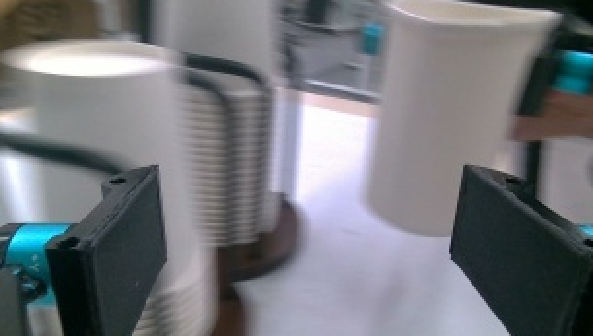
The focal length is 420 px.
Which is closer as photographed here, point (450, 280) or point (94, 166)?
point (94, 166)

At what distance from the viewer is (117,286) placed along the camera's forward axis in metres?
0.078

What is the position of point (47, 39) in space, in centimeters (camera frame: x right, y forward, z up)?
(-135.5, 224.2, 69.7)

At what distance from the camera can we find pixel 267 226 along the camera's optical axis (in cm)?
28.9

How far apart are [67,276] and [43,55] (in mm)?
113

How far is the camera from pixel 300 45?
3829 millimetres

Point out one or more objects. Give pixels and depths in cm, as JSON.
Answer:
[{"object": "held cup", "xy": [448, 121], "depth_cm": 17.0}]

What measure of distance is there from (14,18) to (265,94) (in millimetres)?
2516

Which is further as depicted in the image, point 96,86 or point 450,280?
point 450,280

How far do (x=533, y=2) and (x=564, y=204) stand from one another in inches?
8.86

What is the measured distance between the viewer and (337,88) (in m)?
2.803

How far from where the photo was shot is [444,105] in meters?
0.168

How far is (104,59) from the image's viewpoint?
0.506 feet

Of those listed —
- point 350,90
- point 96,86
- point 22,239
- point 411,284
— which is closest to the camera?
point 22,239

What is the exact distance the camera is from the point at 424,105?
6.72 inches

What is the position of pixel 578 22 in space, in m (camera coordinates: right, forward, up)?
(0.125, 0.198, 0.065)

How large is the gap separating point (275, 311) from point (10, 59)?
2743 mm

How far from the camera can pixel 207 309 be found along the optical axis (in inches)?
7.99
